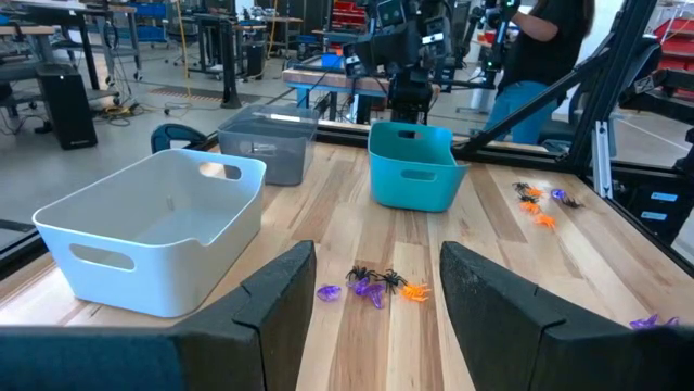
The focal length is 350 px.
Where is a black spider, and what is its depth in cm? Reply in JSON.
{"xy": [392, 278], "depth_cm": 37.2}
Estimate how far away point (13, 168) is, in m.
2.47
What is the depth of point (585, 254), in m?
0.45
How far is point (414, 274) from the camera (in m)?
0.39
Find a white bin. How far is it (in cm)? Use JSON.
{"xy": [148, 234], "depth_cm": 40.6}
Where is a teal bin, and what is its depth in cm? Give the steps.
Pixel: (418, 174)
Opposite edges: (371, 162), (465, 172)
Apparent size = sqrt((465 - 371)^2 + (172 - 162)^2) = 95 px
True size: about 12.8 cm
Distance = focal length * true size / apparent size = 350 * 12.8 / 95 = 47.2 cm
